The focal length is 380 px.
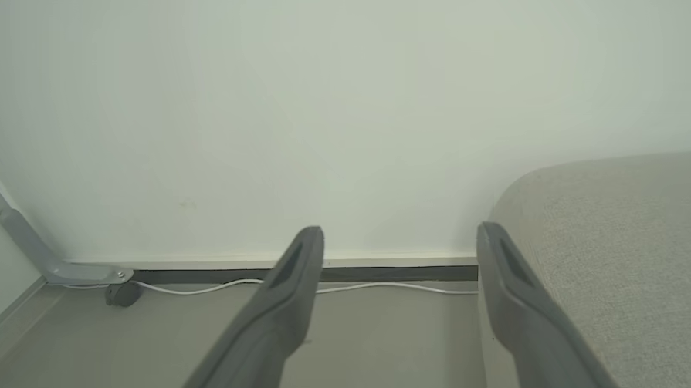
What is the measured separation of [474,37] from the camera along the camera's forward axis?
515 millimetres

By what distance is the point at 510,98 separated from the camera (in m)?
0.551

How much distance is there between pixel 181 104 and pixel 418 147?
1.309ft

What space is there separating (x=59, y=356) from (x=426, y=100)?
0.870m

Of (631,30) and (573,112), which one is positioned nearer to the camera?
(631,30)

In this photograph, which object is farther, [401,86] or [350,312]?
[350,312]

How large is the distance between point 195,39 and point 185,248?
46.5cm

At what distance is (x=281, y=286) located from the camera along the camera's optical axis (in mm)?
87

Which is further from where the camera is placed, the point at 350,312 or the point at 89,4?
the point at 350,312

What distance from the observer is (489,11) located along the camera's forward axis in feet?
1.611

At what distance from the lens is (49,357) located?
0.814m

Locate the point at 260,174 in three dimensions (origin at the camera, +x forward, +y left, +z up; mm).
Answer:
(724, 154, 36)

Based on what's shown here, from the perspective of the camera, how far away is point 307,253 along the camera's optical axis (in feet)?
0.316

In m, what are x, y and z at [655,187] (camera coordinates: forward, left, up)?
(0.346, -0.312, 0.007)

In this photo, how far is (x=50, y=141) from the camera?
770 millimetres

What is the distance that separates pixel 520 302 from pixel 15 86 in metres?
0.902

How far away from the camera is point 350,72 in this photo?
0.579 meters

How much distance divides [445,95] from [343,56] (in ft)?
0.537

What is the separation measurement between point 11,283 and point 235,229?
48.9 cm

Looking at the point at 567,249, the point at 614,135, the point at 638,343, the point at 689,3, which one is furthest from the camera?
the point at 614,135

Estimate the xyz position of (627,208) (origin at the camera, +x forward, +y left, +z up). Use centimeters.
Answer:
(33.1, -26.9, -1.4)

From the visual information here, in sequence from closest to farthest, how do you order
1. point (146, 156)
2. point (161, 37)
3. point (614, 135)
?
point (614, 135) → point (161, 37) → point (146, 156)

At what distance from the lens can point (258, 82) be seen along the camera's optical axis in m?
0.620
